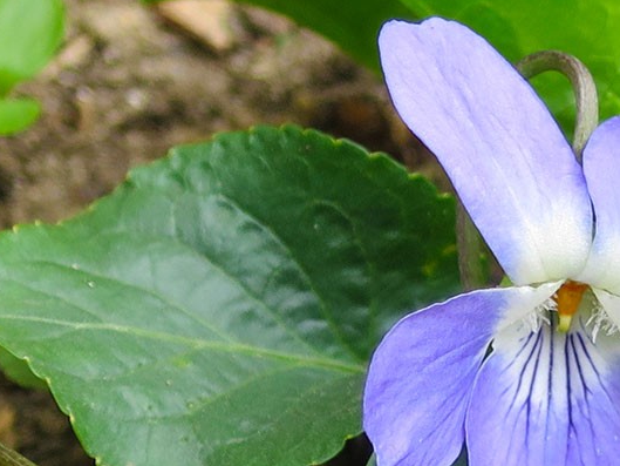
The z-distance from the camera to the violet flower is 9.3 cm.
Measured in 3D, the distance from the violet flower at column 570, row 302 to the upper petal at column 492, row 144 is 1.1 cm.
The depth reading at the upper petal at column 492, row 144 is 8.6 cm.
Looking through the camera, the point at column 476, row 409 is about 8.9 cm away.
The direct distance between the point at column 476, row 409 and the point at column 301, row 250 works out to 1.8 cm.
